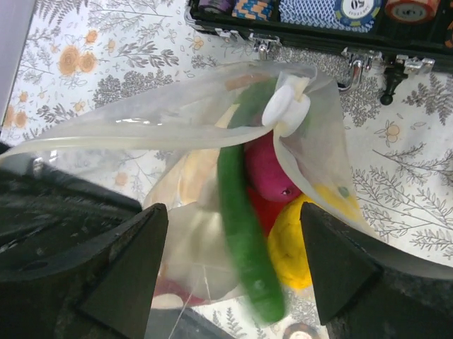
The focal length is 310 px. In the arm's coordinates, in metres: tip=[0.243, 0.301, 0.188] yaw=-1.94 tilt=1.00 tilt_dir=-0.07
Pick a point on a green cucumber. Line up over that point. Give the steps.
Green cucumber: at (245, 238)
Spot straight below the gripper: (309, 200)
Offset right in the picture ≈ -0.006 m
Offset up in the picture ≈ -0.017 m
Picture right, in the arm's axes = (cos(yaw), sin(yaw)) = (cos(-1.94), sin(-1.94)) = (-0.361, -0.933)
Picture up, in the arm's axes = (-sin(yaw), cos(yaw)) = (0.933, -0.361)
Move = offset right * picture right + offset up * picture up = -0.006 * (-0.361, -0.933) + (-0.017) * (0.933, -0.361) = (-0.014, 0.012) m
New position = tip + move = (0.243, 0.301) + (-0.014, 0.012) = (0.229, 0.313) m
Distance to move = sqrt((-0.014)^2 + 0.012^2) = 0.018 m
Lined up already (within 0.02 m)? 0.018 < 0.02, so yes
